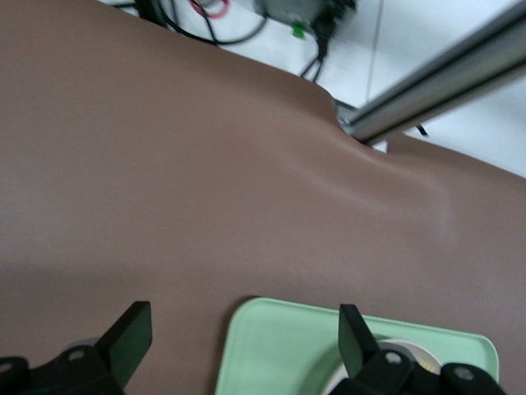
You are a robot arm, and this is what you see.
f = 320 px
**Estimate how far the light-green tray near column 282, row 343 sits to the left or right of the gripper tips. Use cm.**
Just about 2.8 cm right.

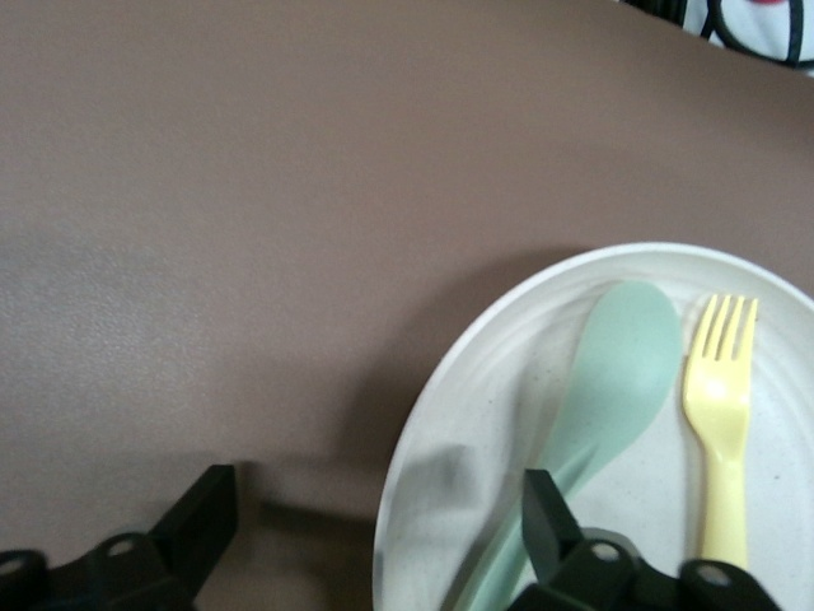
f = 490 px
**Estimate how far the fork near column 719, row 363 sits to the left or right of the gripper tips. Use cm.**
Just about 12.7 cm right.

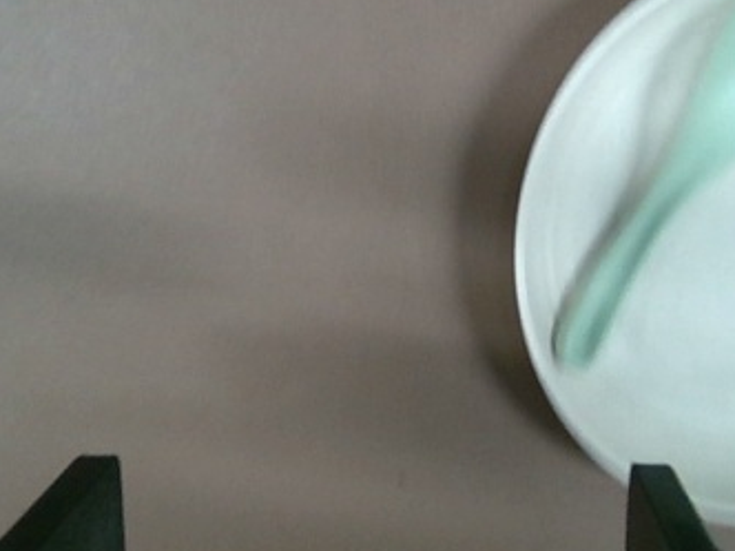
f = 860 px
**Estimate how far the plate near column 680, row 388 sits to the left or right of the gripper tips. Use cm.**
Just about 10.3 cm right.

